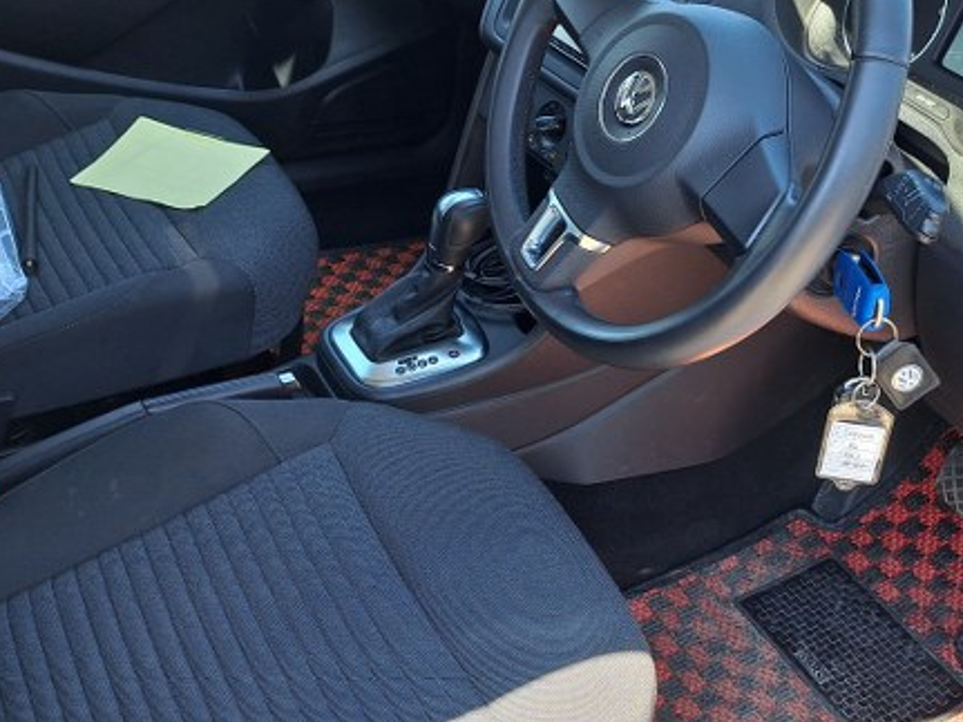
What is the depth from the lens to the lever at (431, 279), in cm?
124.1
